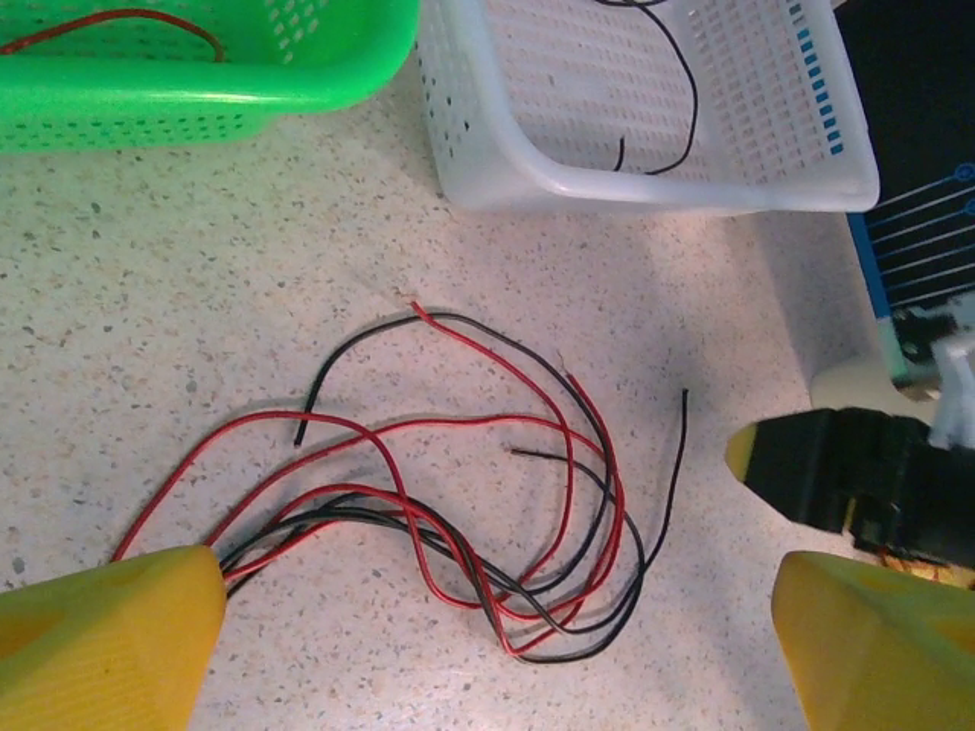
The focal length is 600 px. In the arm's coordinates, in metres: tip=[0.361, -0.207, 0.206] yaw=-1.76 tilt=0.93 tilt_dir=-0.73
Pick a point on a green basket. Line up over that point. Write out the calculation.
Green basket: pixel (127, 82)
Going straight down, the gripper lands at: (242, 554)
Error right in the image ≈ -0.066 m
Error up in the image ≈ 0.130 m
Image right, in the arm's axes = (cos(yaw), sin(yaw)) = (cos(-1.76), sin(-1.76)) = (-0.188, -0.982)
Image up, in the arm's axes = (-sin(yaw), cos(yaw)) = (0.982, -0.188)
Move = error right × image right + error up × image up = -0.066 × (-0.188, -0.982) + 0.130 × (0.982, -0.188) = (0.140, 0.040) m
Target = tip + move = (0.361, -0.207) + (0.140, 0.040) = (0.501, -0.167) m
Length of the move = √(0.140² + 0.040²) = 0.146 m
Already lined up (within 0.02 m)? 0.146 ≥ 0.02, so no
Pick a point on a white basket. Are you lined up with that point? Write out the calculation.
White basket: pixel (537, 84)
Going straight down, the gripper lands at: (242, 554)
Error right in the image ≈ 0.150 m
Error up in the image ≈ 0.300 m
Image right, in the arm's axes = (cos(yaw), sin(yaw)) = (cos(-1.76), sin(-1.76)) = (-0.188, -0.982)
Image up, in the arm's axes = (-sin(yaw), cos(yaw)) = (0.982, -0.188)
Move = error right × image right + error up × image up = 0.150 × (-0.188, -0.982) + 0.300 × (0.982, -0.188) = (0.266, -0.204) m
Target = tip + move = (0.361, -0.207) + (0.266, -0.204) = (0.627, -0.411) m
Length of the move = √(0.266² + (-0.204)²) = 0.335 m
Lined up (within 0.02 m)? 0.335 ≥ 0.02, so no
